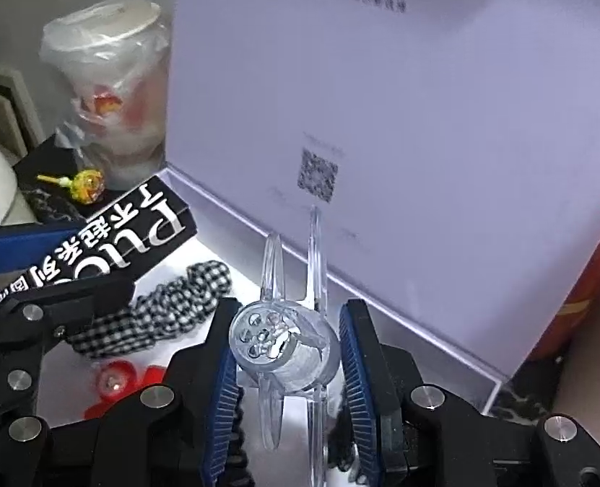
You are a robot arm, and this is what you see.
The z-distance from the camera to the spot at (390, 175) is 0.164 m.
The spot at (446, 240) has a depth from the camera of 0.160 m.
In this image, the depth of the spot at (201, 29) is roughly 0.199 m.
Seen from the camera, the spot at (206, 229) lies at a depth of 0.273 m.
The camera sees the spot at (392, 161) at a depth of 0.161 m.
